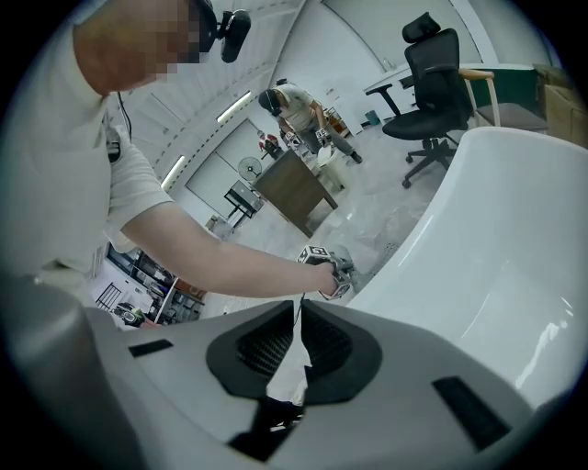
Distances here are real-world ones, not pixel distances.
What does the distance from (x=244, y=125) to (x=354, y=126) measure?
3.787 metres

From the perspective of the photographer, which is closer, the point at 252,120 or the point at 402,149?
the point at 402,149

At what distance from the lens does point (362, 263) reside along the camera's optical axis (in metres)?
0.847

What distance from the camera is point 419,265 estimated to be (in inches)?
7.10

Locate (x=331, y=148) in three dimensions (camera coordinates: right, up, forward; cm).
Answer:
(34.9, 93.3, 135.2)

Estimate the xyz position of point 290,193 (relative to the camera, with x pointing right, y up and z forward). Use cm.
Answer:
(-7.0, 35.8, 118.1)

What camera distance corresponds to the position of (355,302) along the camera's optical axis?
212 millimetres

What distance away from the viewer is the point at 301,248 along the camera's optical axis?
1395 millimetres

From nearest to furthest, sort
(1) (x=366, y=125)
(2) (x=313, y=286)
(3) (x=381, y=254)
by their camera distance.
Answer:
(2) (x=313, y=286)
(3) (x=381, y=254)
(1) (x=366, y=125)

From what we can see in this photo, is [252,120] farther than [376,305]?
Yes

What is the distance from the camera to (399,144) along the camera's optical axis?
1.275 m

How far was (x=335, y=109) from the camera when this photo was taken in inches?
88.66

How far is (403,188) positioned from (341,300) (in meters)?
0.972

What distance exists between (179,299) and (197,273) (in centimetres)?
338.5

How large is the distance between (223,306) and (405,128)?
2.703 m

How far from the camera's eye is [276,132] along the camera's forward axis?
431.3 centimetres

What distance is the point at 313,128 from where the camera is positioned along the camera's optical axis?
56.42 inches

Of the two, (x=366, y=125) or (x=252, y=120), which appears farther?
(x=252, y=120)

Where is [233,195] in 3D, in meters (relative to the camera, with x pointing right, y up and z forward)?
(-1.801, 1.093, 3.595)

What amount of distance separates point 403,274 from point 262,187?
109.9cm

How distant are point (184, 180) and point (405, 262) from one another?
589.9 centimetres

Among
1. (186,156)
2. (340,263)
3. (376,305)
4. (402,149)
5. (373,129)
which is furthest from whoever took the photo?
(186,156)

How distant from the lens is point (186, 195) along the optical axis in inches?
160.65
